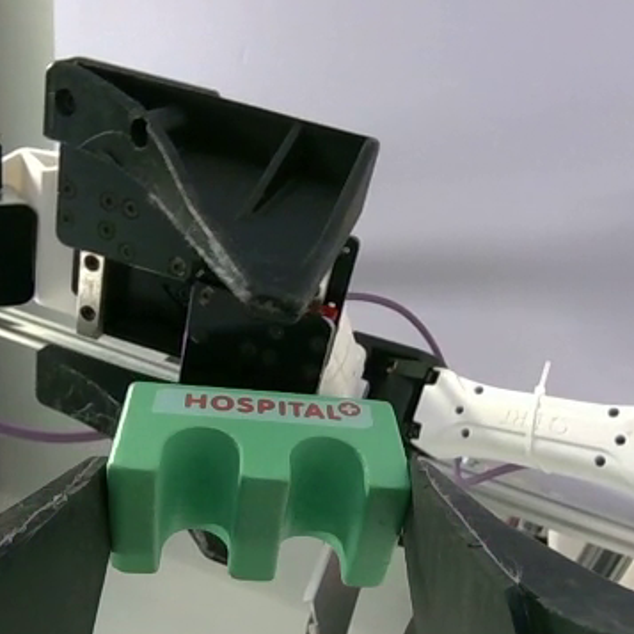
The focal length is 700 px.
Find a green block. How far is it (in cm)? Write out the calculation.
Pixel: (260, 469)
Endpoints: (252, 580), (263, 393)
Size in pixels = sqrt((263 - 252)**2 + (580 - 393)**2) = 187 px
Actual size ~ 3.8 cm
Distance from the camera = focal length * actual size / size in pixels = 700 * 3.8 / 187 = 14.2 cm
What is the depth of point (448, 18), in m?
0.650
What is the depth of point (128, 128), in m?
0.195
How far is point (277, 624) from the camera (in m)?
2.814
